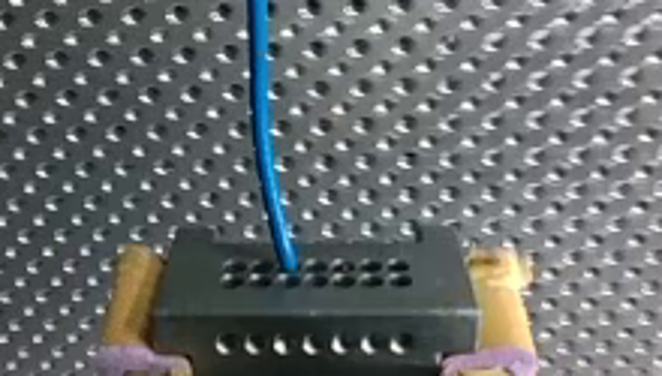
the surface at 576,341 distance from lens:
49 cm
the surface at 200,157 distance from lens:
44 cm
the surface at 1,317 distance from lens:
50 cm
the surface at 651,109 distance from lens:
42 cm
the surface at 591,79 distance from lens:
41 cm
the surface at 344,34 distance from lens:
40 cm
